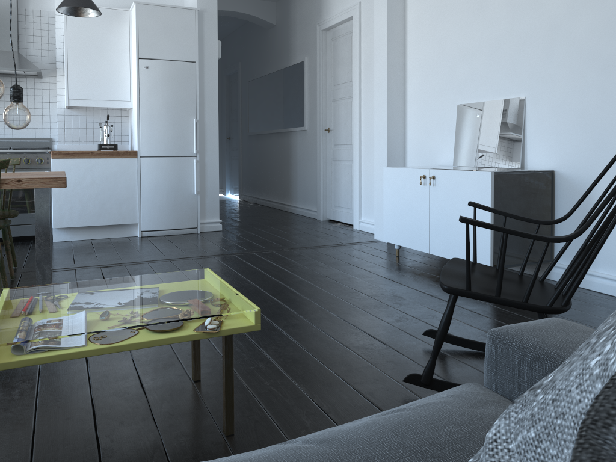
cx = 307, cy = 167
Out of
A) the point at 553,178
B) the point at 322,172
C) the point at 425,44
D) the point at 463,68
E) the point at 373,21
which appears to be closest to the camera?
the point at 463,68

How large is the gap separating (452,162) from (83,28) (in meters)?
3.88

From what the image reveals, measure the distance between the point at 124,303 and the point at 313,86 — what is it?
3561mm

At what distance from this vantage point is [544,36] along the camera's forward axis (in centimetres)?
356

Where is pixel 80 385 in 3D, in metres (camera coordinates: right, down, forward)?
(-0.84, 0.81, 1.96)

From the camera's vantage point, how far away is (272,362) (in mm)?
2165

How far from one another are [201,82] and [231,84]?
464 cm

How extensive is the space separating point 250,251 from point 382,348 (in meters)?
2.39

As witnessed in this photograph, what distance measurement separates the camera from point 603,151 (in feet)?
10.5

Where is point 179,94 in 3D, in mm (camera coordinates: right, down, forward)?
(-1331, -764, 5489)

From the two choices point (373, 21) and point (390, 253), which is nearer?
point (390, 253)

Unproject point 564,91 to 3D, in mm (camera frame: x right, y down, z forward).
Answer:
(1661, -497, 3429)

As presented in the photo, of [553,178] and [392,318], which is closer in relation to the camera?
[392,318]

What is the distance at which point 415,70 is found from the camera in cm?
486

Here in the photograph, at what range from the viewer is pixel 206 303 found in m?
7.04

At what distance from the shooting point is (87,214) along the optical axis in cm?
517

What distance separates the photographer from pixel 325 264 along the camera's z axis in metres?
4.05

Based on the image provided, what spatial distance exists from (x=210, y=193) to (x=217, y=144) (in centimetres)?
54

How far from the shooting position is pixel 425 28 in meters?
4.72

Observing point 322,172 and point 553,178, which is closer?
point 553,178

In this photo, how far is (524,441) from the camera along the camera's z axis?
46 centimetres

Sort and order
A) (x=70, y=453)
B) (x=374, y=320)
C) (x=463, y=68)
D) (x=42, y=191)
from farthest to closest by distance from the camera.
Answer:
(x=463, y=68) → (x=42, y=191) → (x=374, y=320) → (x=70, y=453)

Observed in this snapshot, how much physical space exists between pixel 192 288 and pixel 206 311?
137 centimetres
